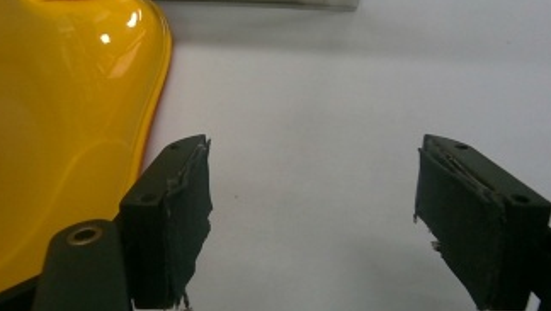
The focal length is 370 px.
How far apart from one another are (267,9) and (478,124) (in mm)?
141

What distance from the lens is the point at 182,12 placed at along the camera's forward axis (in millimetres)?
240

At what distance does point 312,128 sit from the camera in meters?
0.170

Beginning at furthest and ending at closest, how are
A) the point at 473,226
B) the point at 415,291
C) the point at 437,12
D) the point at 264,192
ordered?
the point at 437,12 > the point at 264,192 > the point at 415,291 > the point at 473,226

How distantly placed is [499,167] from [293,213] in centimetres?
8.4

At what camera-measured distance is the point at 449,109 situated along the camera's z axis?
0.536 ft

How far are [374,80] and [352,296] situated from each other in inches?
4.05

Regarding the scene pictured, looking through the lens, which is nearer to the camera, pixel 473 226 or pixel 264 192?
pixel 473 226

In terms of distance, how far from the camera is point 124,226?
6.9cm

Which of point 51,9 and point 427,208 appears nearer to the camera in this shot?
point 427,208

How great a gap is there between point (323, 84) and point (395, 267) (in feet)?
0.310

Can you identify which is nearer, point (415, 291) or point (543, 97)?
point (415, 291)

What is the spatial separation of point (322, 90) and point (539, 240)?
128 mm

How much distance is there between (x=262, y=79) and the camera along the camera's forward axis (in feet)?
0.635

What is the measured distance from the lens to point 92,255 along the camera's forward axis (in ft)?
0.204

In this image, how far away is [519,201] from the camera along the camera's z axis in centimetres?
6.7

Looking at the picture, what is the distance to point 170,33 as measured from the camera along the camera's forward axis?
0.226m

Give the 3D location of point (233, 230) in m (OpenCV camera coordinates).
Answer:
(-0.016, 0.029, 0.148)

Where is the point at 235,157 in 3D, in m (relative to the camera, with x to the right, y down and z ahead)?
(-0.018, 0.001, 0.168)

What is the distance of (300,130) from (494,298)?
112 millimetres

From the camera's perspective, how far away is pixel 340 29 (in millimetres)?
206

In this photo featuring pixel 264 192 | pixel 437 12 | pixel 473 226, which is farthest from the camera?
pixel 437 12

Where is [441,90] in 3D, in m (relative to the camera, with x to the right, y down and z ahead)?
(0.078, -0.030, 0.170)
